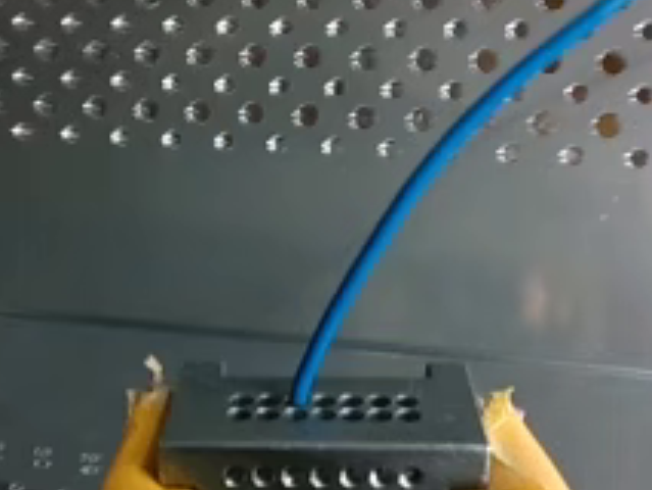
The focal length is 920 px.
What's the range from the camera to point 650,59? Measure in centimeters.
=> ~29.9 cm
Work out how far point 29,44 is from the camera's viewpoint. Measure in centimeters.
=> ~34.5 cm
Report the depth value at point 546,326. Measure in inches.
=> ~12.2 in
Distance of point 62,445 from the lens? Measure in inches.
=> ~13.8 in
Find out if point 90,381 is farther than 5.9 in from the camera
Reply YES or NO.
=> YES
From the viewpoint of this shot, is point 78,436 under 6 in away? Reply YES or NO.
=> NO
